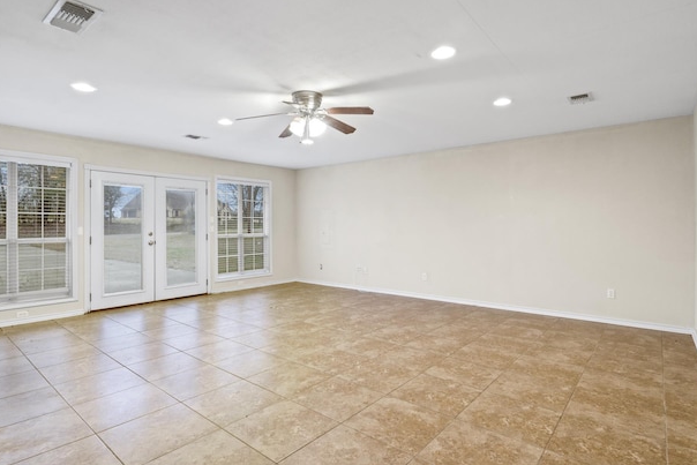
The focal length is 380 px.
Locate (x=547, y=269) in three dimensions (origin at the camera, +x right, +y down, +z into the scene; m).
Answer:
(2.74, 0.51, 5.23)

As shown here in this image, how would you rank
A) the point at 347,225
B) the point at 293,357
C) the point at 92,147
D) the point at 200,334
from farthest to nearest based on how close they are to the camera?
the point at 347,225, the point at 92,147, the point at 200,334, the point at 293,357

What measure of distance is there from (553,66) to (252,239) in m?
6.05

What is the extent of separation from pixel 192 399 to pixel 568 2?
3.52m

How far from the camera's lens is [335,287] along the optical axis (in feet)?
24.7

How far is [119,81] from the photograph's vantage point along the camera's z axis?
326 cm

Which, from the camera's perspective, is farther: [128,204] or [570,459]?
[128,204]

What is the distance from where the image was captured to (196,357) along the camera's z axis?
3.58 meters

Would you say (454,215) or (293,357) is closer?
(293,357)

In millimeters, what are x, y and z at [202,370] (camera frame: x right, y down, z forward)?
(-1265, 1198, 3234)

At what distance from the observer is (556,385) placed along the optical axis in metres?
2.97

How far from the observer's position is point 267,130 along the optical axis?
16.1 ft

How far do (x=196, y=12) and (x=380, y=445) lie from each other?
2.76 meters

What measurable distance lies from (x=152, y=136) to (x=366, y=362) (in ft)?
13.9

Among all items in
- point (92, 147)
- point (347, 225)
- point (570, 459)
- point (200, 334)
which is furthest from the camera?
point (347, 225)

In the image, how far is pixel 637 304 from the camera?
15.2 feet

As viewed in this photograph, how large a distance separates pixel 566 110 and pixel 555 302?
2.57 m

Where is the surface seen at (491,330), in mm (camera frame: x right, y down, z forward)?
(1692, 1167, 4500)

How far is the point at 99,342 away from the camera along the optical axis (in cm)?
403

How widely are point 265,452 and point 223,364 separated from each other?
149 centimetres

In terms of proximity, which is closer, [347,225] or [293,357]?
[293,357]

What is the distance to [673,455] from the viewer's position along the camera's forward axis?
6.82 feet

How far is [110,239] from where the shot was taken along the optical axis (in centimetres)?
560
